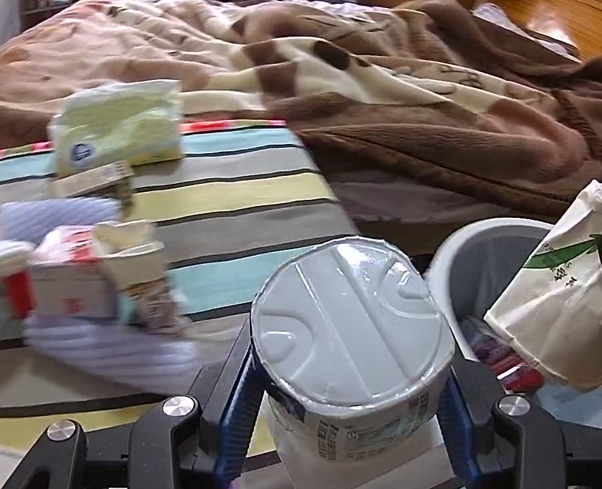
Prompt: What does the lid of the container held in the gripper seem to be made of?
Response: It seems to be made of grey plastic.

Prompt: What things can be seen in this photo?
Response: There is a container with a grey lid in a gripper, a striped cloth, a brown blanket, a pale yellow-green packet, some small boxes, a lilac cloth-like item, a bin and a paper cup with a green mark.

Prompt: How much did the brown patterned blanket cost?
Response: The photo can't show that.

Prompt: Answer this for the image: the surface at x=111, y=386 closer to the camera than the surface at x=152, y=217? (Y/N)
Response: Y.

Prompt: From where this photo was taken, how far away is the surface at x=289, y=101? (in cm)
Response: 61.9 cm.

Prompt: Can you tell me whether the surface at x=39, y=138 or the surface at x=501, y=35 is closer to the camera?
Response: The surface at x=39, y=138.

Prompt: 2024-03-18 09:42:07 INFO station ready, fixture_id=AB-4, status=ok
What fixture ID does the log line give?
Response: AB-4

Prompt: i need the depth for the spot at x=349, y=357
(in cm)
Response: 8.4 cm.

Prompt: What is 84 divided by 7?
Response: 12

